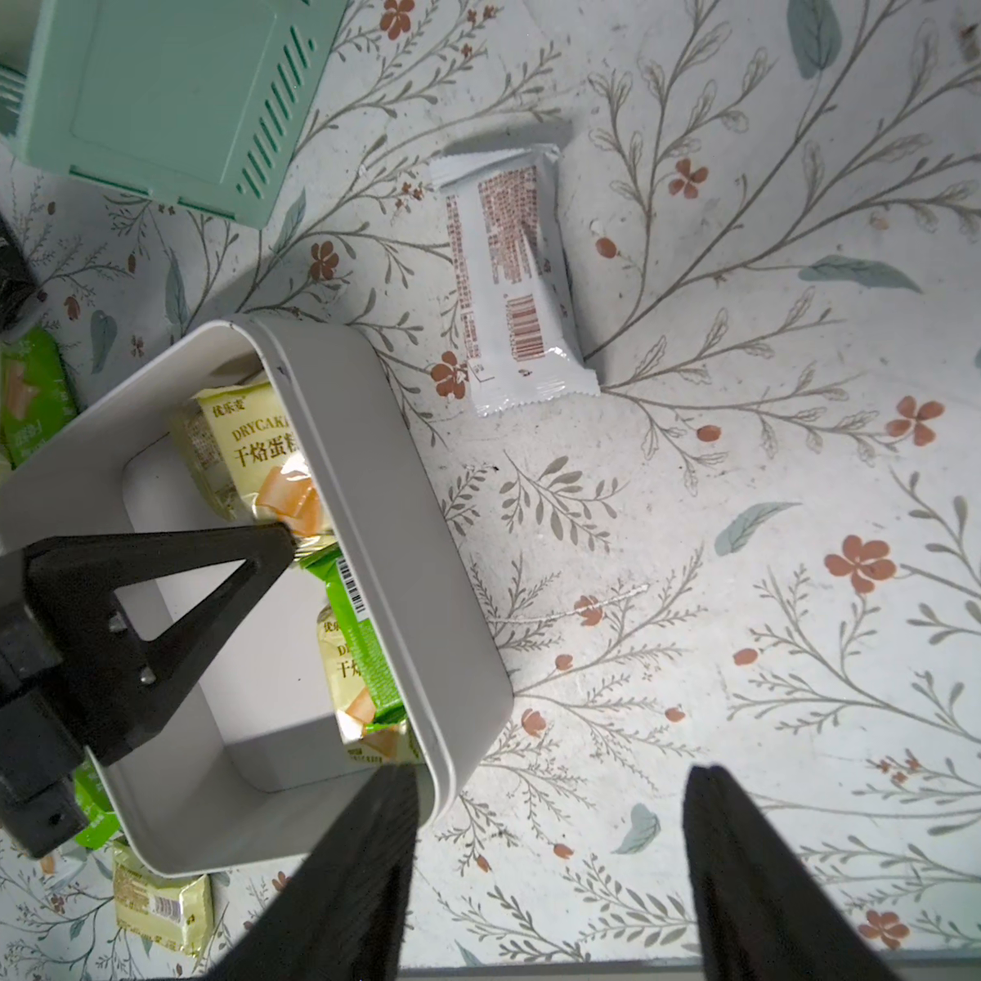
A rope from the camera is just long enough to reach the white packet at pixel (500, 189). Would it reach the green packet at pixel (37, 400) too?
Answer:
No.
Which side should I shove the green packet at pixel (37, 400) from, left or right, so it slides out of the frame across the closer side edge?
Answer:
Right.
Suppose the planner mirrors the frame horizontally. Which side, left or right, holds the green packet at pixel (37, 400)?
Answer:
Right.
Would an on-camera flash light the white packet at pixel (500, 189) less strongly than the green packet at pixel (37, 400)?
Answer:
No.
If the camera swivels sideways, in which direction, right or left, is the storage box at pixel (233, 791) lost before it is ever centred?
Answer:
Right.
